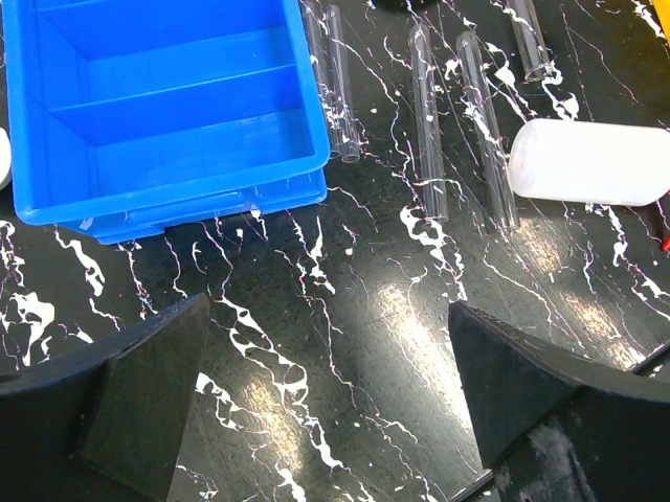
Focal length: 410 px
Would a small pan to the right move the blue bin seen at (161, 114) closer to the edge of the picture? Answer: Yes
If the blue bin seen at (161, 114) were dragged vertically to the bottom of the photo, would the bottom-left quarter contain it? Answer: Yes
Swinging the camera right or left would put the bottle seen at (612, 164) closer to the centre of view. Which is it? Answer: Right
